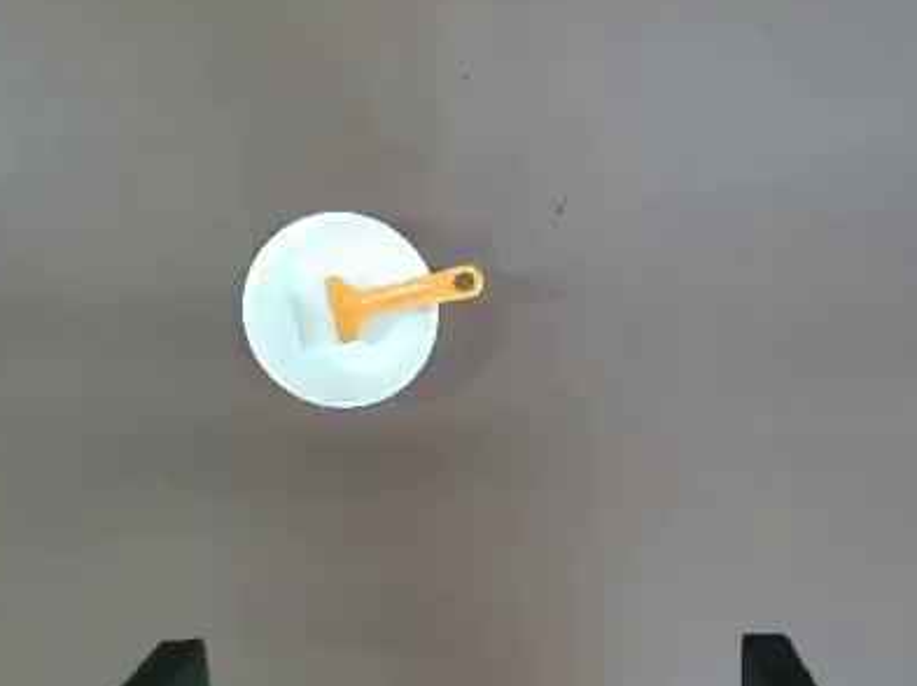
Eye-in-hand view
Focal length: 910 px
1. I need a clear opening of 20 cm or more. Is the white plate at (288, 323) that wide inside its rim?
No.
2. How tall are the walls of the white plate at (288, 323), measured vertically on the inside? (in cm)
3 cm.
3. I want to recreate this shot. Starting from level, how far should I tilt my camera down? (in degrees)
79°.
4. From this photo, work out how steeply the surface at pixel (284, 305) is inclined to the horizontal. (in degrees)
51°.
